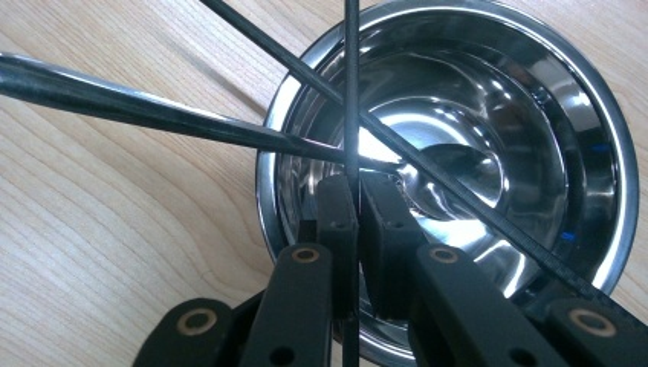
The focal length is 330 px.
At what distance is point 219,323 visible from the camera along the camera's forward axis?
0.06 meters

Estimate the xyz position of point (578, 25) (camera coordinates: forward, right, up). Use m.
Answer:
(0.177, 0.137, 0.085)

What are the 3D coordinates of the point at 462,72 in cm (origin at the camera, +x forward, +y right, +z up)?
(14.2, 6.0, 4.8)

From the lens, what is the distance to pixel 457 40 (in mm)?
132

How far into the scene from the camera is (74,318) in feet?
0.51

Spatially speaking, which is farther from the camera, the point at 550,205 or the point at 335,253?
the point at 550,205

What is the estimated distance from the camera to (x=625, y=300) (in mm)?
165

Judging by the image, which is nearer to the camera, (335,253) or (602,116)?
(335,253)

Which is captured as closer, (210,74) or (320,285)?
(320,285)

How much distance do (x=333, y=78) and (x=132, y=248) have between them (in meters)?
0.13

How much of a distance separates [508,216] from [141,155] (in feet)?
0.58

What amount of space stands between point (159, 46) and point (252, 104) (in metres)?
0.06

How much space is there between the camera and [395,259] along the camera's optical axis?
0.246 feet

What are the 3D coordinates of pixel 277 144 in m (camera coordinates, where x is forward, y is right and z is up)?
(0.112, -0.015, 0.013)

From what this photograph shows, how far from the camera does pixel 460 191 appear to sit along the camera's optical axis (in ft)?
0.31

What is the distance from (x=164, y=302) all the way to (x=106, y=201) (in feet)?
0.19

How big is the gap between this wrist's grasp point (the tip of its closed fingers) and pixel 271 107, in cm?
4.4

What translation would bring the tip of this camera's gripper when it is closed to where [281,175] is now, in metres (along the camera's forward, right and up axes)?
(0.005, -0.023, 0.011)

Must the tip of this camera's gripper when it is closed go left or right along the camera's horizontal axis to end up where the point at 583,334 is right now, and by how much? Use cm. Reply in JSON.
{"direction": "right", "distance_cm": 3.2}

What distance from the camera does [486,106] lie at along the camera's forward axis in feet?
0.48

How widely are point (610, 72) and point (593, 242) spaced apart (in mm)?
111

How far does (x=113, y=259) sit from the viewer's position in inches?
6.26

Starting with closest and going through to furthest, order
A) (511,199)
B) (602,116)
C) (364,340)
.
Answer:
(364,340), (602,116), (511,199)

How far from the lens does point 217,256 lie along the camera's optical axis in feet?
0.53

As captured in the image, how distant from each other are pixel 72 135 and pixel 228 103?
78 mm

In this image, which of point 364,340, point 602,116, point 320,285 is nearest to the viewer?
point 320,285

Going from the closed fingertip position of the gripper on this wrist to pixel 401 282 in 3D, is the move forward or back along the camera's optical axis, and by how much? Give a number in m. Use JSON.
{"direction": "back", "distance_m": 0.036}
